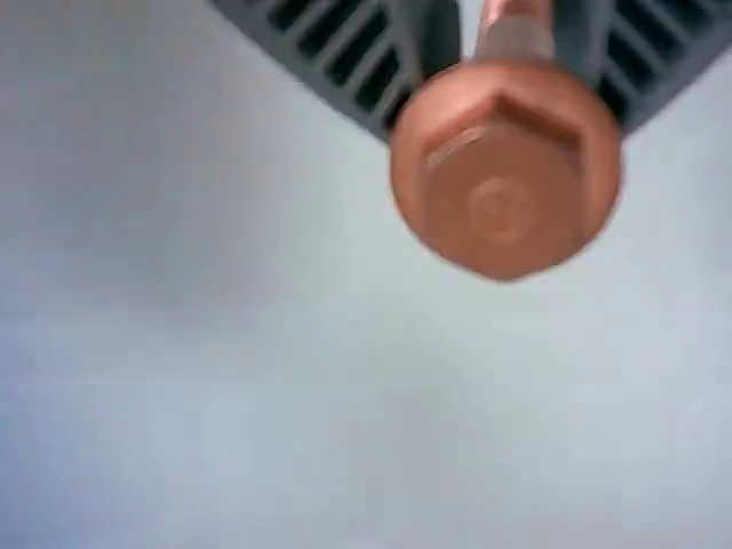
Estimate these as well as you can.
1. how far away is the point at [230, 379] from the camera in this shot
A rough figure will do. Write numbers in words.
Ten inches
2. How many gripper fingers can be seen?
Two
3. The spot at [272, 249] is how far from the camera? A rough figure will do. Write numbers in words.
Eleven inches
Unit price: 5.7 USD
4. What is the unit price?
The unit price is 5.7 USD.
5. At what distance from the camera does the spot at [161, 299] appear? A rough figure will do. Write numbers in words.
Eleven inches
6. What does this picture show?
A copper-coloured hex-head bolt is held between two dark grey gripper fingers over a plain, pale surface.
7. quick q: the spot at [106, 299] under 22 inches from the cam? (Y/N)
Y
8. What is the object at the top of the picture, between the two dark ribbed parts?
A copper-coloured hex-head bolt
